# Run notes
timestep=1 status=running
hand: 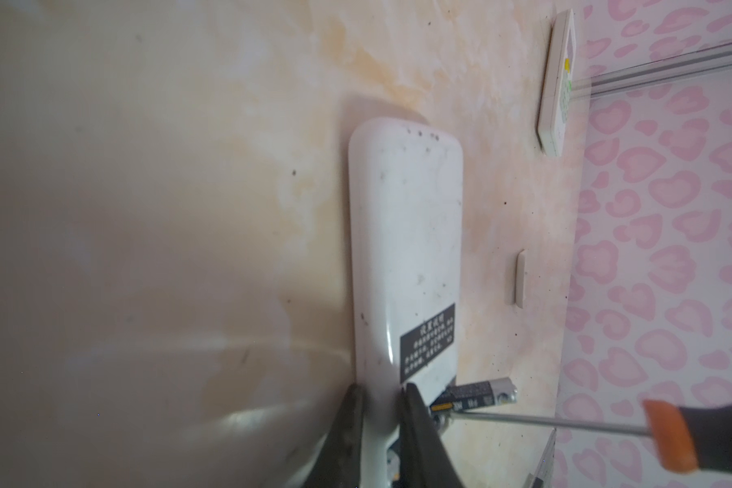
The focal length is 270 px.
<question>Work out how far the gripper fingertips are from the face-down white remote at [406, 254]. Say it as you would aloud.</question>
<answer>Five centimetres</answer>
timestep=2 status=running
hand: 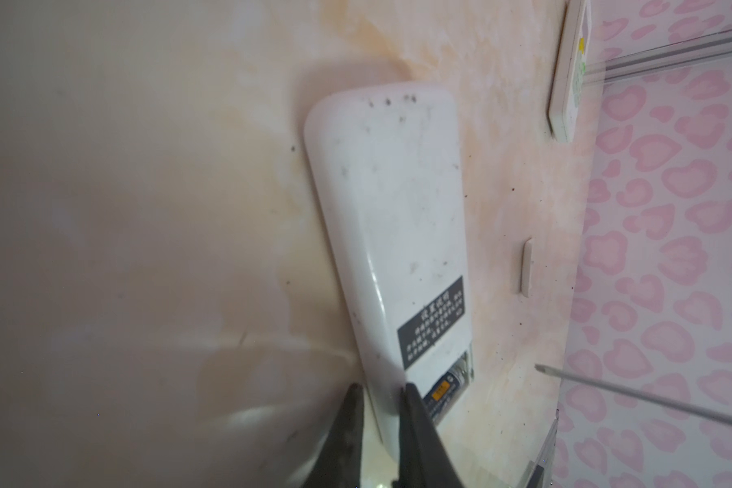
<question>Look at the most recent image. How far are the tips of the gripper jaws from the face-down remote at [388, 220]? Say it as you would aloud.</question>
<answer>Six centimetres</answer>
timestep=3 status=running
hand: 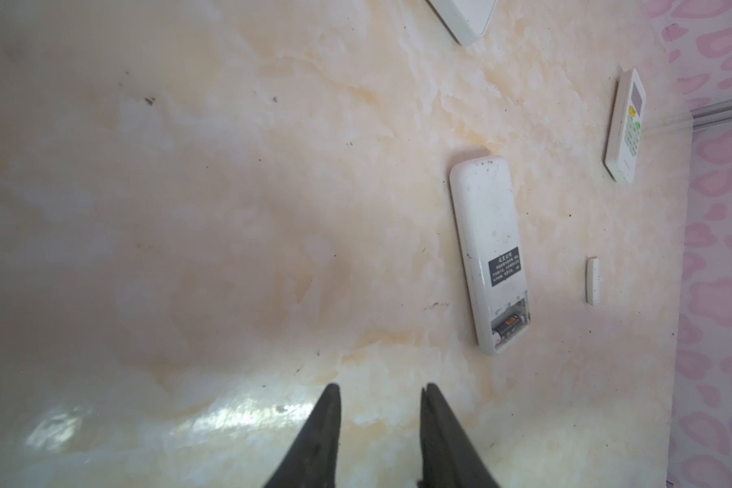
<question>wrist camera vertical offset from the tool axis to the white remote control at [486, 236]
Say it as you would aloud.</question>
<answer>One centimetre up</answer>
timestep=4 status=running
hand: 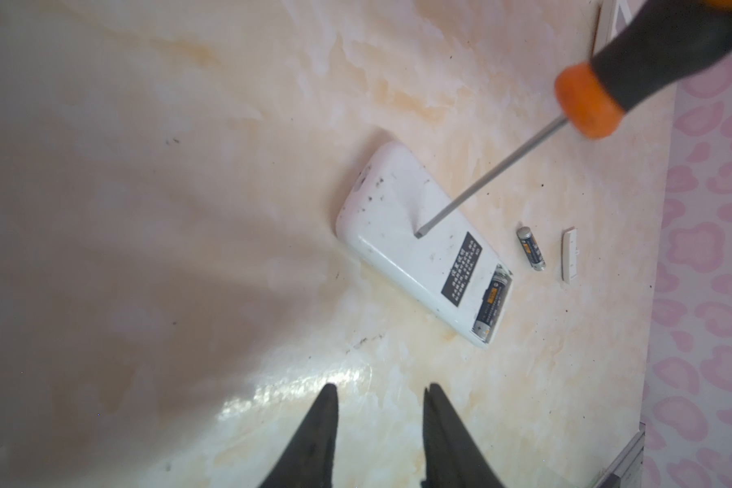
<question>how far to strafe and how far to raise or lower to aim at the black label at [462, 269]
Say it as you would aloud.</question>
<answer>Five centimetres right; one centimetre up</answer>
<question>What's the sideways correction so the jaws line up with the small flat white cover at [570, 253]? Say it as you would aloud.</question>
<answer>Twenty centimetres right</answer>
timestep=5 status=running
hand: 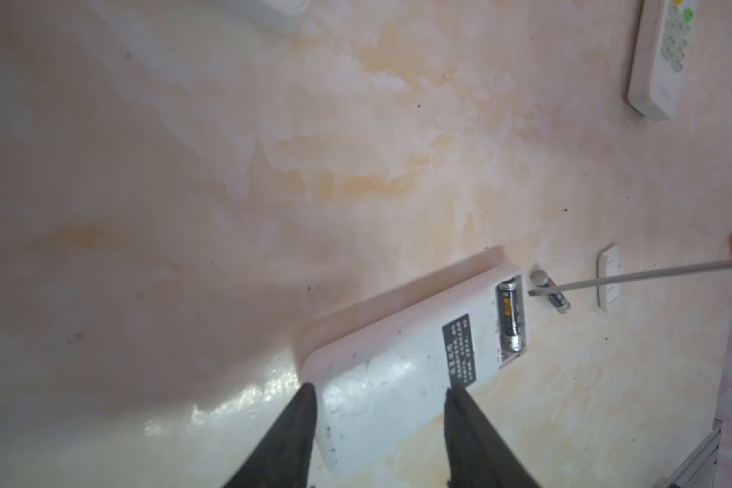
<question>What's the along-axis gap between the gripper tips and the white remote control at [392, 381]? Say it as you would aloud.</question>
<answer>Two centimetres</answer>
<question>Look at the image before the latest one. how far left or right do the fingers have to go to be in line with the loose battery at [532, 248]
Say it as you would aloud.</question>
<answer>Thirteen centimetres right</answer>
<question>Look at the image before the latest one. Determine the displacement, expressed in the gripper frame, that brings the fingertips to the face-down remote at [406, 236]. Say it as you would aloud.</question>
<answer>One centimetre right; three centimetres up; six centimetres forward</answer>
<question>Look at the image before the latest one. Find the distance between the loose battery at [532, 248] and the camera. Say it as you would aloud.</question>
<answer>Twenty-two centimetres</answer>
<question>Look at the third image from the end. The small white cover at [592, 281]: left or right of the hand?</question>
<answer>Right</answer>
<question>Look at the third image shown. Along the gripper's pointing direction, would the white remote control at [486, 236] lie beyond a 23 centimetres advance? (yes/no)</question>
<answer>No</answer>
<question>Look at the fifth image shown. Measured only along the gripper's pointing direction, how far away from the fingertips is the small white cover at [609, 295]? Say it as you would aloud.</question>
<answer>Thirteen centimetres</answer>
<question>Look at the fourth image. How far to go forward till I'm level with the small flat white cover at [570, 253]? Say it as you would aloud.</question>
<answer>Eighteen centimetres</answer>
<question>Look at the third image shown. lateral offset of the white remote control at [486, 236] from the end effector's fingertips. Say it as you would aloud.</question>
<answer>Seven centimetres right</answer>
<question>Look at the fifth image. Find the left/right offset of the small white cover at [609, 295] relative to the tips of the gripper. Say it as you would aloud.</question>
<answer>Twenty centimetres right</answer>
